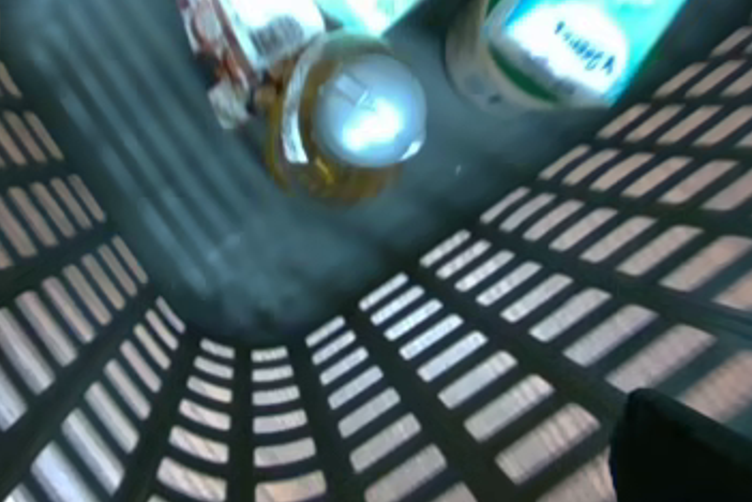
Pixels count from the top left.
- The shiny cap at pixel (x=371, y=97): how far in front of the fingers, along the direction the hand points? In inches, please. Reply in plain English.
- Along the gripper's pointing direction, the shiny cap at pixel (x=371, y=97) lies ahead of the fingertips by 5 inches.
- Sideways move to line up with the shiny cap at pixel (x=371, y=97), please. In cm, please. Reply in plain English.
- The arm's lateral step to align the jaws with the shiny cap at pixel (x=371, y=97) is 3 centimetres to the right.
